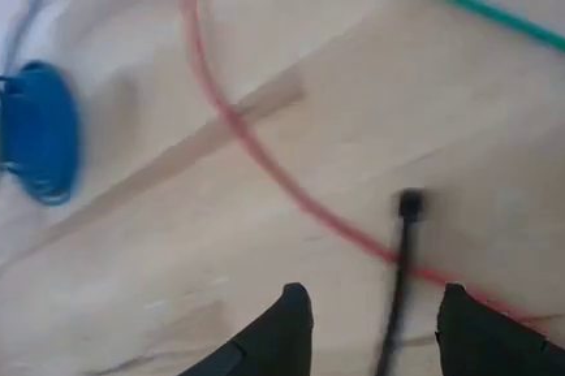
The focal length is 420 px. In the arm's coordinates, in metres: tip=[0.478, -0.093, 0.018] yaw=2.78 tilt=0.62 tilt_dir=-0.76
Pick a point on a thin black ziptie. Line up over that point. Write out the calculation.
Thin black ziptie: pixel (400, 281)
Spot straight below the gripper: (407, 290)
Error right in the picture ≈ -0.003 m
Error up in the picture ≈ 0.002 m
Picture right, in the arm's axes = (cos(yaw), sin(yaw)) = (cos(2.78), sin(2.78)) = (-0.935, 0.354)
Picture up, in the arm's axes = (-sin(yaw), cos(yaw)) = (-0.354, -0.935)
Move = error right × picture right + error up × picture up = -0.003 × (-0.935, 0.354) + 0.002 × (-0.354, -0.935) = (0.002, -0.003) m
Target = tip + move = (0.478, -0.093) + (0.002, -0.003) = (0.480, -0.096) m
Distance to move = √(0.002² + (-0.003)²) = 0.004 m
Lined up already (within 0.02 m)? 0.004 < 0.02, so yes
